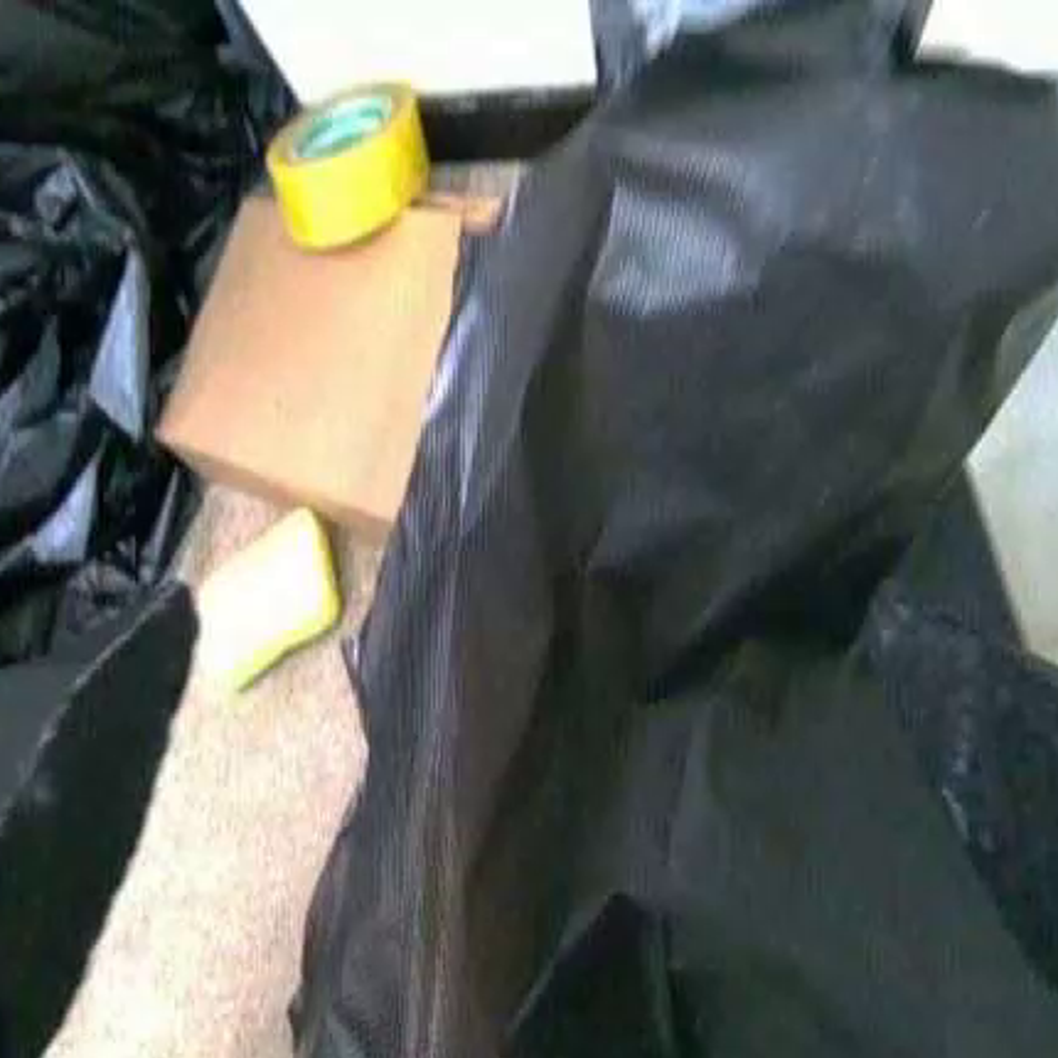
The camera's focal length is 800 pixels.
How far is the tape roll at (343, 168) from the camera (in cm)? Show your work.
True size ≈ 11.6 cm
Endpoints: (276, 188), (425, 144)
Size in pixels = √((425 − 276)² + (188 − 144)²) = 155 px
Distance from the camera = focal length × true size ÷ size in pixels = 800 × 11.6 ÷ 155 = 59.9 cm
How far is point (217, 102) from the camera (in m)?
0.705
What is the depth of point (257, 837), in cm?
56.4
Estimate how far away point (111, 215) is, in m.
0.627
